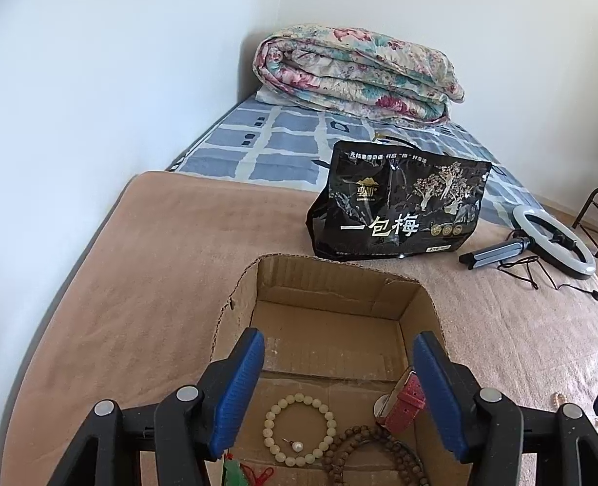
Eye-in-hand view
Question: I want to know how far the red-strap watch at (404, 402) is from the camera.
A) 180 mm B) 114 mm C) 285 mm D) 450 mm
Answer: A)

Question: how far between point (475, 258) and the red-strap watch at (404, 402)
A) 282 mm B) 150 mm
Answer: A)

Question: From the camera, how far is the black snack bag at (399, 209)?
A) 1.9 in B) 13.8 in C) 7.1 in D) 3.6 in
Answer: B)

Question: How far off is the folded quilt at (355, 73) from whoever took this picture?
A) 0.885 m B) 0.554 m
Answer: A)

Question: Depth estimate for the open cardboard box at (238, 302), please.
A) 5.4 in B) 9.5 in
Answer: B)

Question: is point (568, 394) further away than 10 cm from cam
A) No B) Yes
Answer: B)

